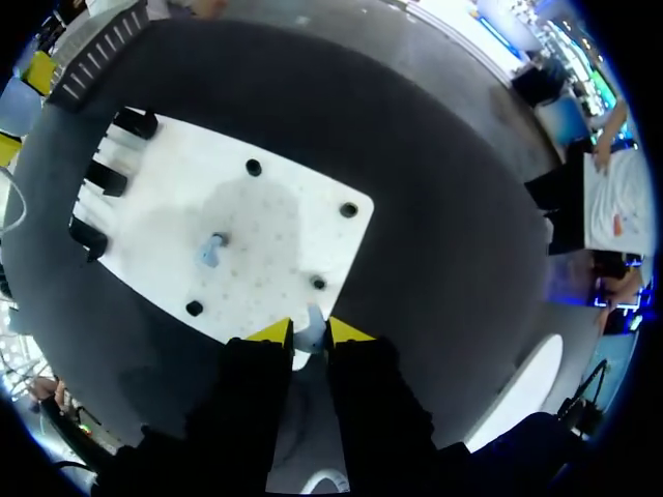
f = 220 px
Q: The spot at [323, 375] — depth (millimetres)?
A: About 169 millimetres from the camera.
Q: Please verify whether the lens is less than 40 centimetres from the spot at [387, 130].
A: Yes.
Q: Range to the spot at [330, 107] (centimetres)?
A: Close to 17.6 centimetres.
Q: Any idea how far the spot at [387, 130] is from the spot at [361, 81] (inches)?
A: Close to 2.6 inches.
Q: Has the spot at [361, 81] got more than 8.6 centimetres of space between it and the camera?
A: Yes.
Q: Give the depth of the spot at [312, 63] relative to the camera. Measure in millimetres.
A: 175 millimetres.
